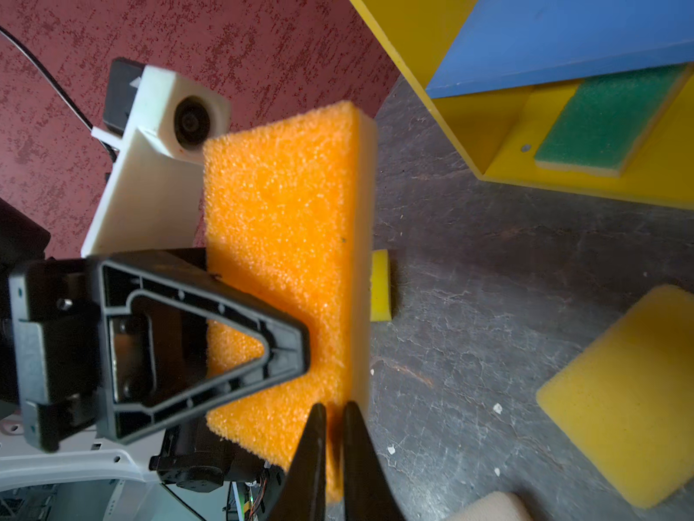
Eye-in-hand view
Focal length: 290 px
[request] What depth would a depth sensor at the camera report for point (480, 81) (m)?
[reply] 0.232m
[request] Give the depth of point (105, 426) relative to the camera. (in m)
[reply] 0.107m
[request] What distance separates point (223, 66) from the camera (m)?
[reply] 0.510m
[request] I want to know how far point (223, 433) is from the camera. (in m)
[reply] 0.123m
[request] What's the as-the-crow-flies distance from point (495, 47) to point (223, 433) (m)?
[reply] 0.302m
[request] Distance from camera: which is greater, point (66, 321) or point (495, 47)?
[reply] Point (495, 47)
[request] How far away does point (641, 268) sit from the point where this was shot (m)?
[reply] 0.237m
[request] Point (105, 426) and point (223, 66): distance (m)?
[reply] 0.578m
